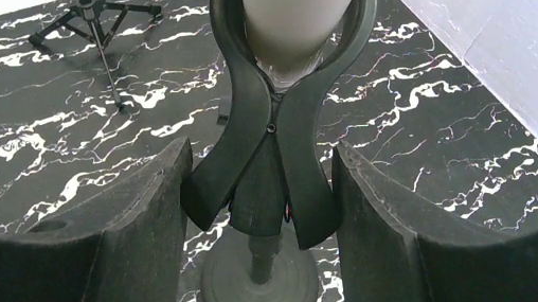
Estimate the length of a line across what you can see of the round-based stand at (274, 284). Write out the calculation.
True span ≈ 11.2 cm
Edge pixels: (201, 286), (318, 284)
Span in the image = sqrt((318 - 201)^2 + (286 - 284)^2) = 117 px
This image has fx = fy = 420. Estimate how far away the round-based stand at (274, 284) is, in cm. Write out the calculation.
Depth = focal length * true span / span in the image = 420 * 11.2 / 117 = 40.2 cm
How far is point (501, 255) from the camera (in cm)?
4.4
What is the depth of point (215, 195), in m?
0.124
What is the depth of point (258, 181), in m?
0.128
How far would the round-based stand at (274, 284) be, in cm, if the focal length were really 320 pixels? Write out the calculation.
Depth = focal length * true span / span in the image = 320 * 11.2 / 117 = 30.6 cm
